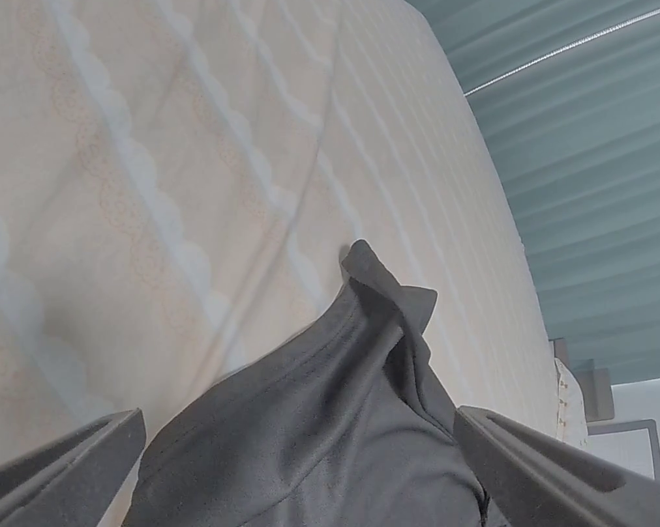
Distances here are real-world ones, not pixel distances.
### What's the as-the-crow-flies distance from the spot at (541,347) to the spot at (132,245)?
1253mm

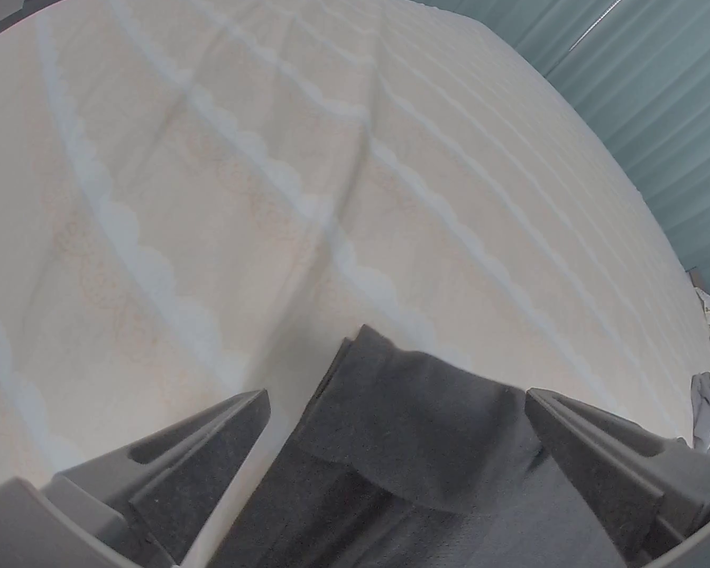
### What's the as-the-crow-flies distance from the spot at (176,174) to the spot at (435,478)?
172mm

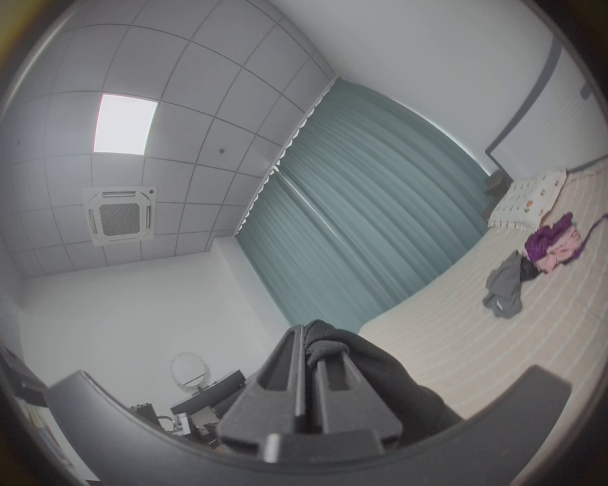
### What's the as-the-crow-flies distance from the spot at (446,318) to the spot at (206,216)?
3024mm

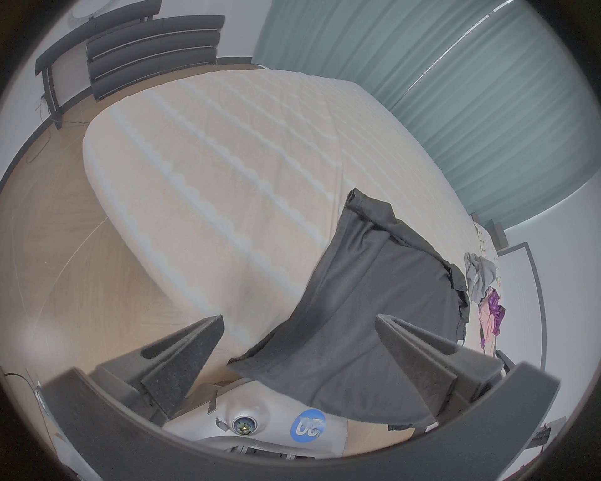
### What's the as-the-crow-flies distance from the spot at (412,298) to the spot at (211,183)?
380mm

